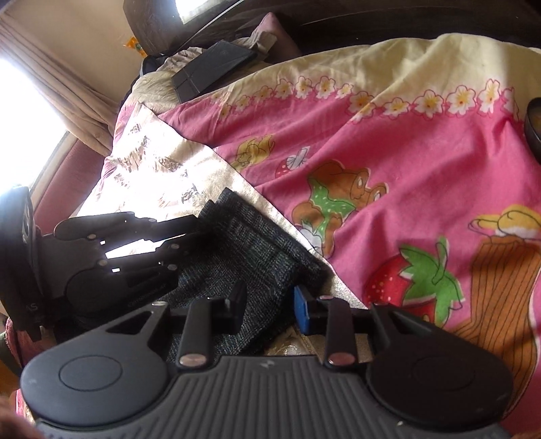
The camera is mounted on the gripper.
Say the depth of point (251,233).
About 20.2 cm.
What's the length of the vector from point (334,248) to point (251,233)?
About 7.6 cm.
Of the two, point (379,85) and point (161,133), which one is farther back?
Point (161,133).
